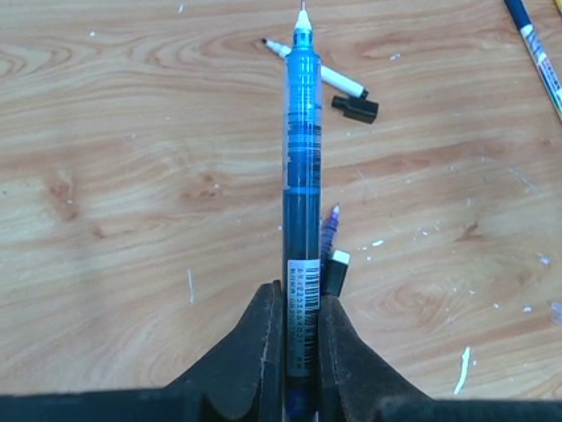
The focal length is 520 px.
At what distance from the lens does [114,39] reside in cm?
36.6

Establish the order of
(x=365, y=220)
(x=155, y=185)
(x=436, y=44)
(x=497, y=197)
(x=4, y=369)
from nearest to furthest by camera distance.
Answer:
(x=4, y=369) → (x=155, y=185) → (x=365, y=220) → (x=497, y=197) → (x=436, y=44)

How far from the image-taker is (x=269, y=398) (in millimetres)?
94

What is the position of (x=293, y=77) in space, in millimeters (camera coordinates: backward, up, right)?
(-127, 32, 3)

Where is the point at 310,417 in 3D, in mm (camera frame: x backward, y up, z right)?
(-123, -50, 7)

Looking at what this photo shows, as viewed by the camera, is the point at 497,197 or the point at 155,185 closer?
the point at 155,185

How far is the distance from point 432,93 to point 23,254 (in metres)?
0.312

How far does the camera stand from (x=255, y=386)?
8.1 cm

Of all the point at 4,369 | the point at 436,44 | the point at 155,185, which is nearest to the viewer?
the point at 4,369

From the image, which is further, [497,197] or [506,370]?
[497,197]

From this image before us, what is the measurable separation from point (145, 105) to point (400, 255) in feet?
0.669

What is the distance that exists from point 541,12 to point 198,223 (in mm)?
356

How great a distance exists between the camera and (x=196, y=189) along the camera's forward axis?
0.348m

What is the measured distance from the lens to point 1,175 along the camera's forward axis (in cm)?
32.6

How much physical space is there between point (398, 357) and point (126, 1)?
311mm

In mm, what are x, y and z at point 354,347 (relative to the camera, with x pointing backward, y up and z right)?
(-99, -27, 14)

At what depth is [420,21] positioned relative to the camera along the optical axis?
423 mm

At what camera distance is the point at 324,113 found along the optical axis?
0.382m

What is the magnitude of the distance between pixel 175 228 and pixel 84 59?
0.431 feet

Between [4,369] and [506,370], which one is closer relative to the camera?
[4,369]

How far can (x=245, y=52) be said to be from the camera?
383mm

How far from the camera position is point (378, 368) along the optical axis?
88mm

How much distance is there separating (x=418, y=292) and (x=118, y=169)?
219mm
